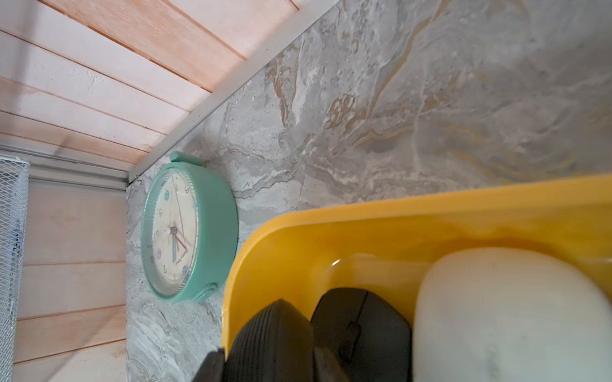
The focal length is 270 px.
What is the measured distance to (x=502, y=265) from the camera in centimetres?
10.8

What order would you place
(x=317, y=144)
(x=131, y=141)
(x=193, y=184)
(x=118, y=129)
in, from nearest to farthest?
(x=317, y=144) → (x=193, y=184) → (x=118, y=129) → (x=131, y=141)

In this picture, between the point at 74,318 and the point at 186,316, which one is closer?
the point at 186,316

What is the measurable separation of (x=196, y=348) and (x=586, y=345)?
10.64 inches

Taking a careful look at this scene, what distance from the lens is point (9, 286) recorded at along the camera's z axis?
0.838ft

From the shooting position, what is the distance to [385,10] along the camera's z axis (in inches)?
6.75

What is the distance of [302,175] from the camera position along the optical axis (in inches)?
7.64

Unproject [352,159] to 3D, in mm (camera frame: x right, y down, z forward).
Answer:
(27, -18, 173)

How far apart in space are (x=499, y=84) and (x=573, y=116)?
0.028m

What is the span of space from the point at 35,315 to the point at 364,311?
479 mm

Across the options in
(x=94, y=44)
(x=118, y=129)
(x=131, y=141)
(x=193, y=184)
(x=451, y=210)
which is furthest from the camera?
(x=131, y=141)

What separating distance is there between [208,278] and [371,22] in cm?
20.4

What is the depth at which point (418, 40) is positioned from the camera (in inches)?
6.23

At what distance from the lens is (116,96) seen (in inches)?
11.59

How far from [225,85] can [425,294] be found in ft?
0.867

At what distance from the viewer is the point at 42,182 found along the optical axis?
1.219ft

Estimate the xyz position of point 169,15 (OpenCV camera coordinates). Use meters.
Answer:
(-0.117, -0.138, 0.223)

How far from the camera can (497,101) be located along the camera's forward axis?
0.134 m

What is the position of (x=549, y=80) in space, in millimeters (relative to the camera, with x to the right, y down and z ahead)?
(95, -40, 125)

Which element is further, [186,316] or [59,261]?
[59,261]

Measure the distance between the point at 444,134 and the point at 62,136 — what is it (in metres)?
0.456

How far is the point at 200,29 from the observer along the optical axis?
24.0 cm

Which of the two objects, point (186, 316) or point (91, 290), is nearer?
point (186, 316)
